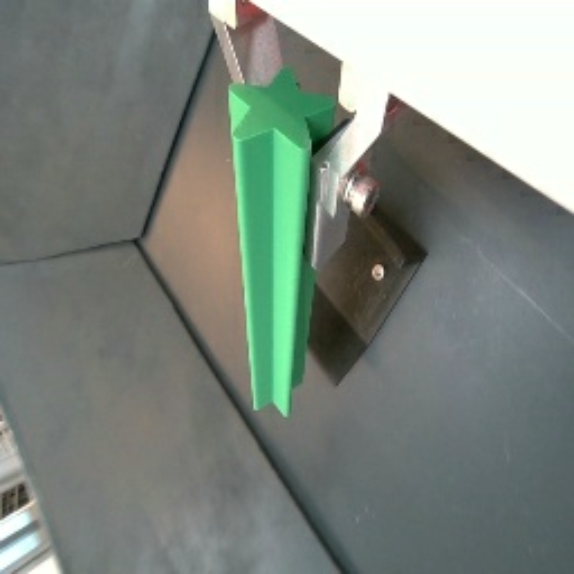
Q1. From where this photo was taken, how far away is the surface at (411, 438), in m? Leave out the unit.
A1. 0.298

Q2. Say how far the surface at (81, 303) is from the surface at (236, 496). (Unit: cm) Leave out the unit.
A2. 26.8

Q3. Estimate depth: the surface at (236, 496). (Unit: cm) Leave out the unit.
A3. 36.0

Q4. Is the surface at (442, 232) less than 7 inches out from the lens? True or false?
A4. False.

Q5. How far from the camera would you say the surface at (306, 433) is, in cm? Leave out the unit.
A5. 35.5

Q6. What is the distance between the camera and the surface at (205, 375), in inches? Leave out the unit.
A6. 16.0

